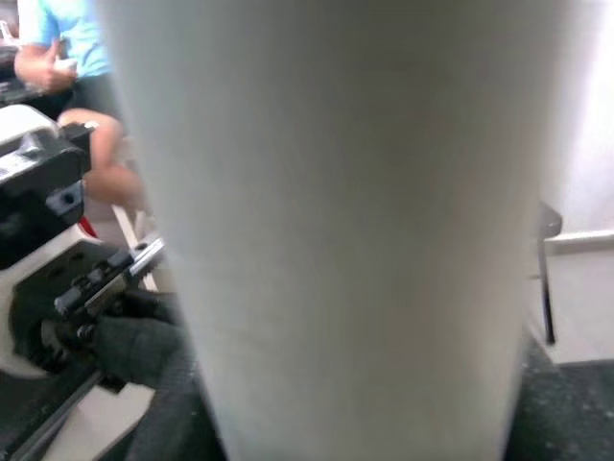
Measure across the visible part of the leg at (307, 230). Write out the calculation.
Physical size ~ 5.5 cm
Edges: (160, 230), (531, 230)
Size in the image = 531 - 160 = 371 px
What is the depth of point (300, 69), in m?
0.044
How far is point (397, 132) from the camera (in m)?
0.046
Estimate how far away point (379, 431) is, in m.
0.063
